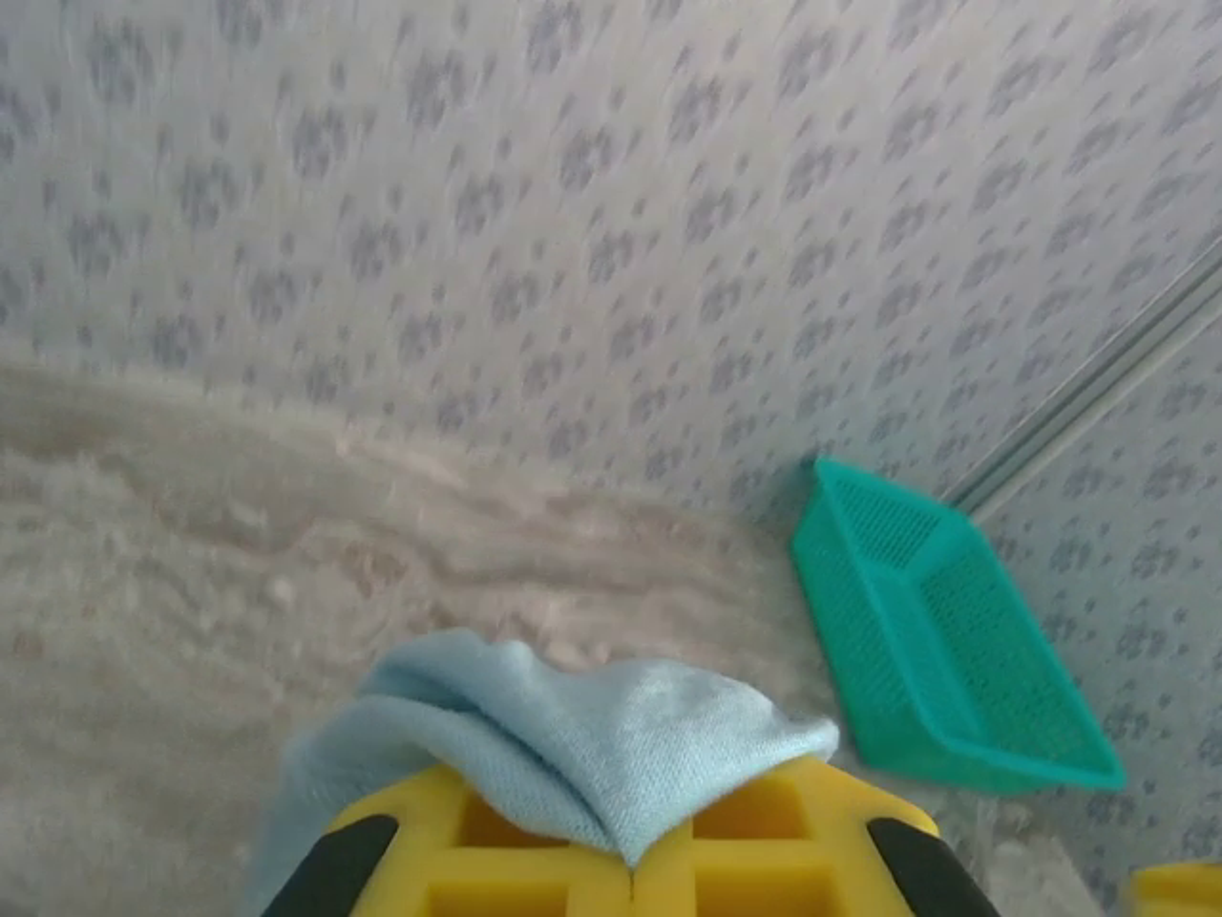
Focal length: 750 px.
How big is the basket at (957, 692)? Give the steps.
Physical size ≈ 35.2 cm
Opposite edges: (815, 469), (1010, 791)
Apparent size = sqrt((1010 - 815)^2 + (791 - 469)^2) = 376 px
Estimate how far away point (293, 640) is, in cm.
48.9
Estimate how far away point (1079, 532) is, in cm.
85.0
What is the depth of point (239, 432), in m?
0.589
